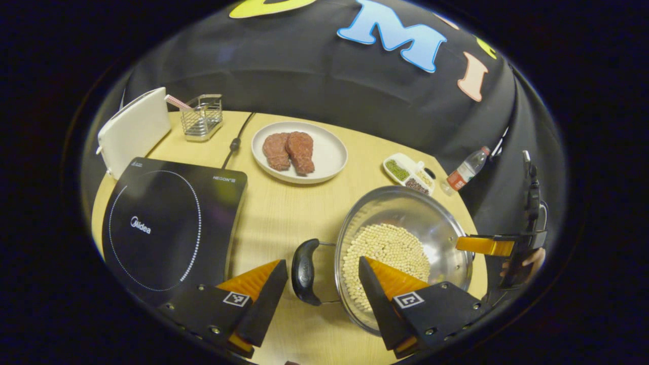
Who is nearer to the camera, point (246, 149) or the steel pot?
The steel pot is in front.
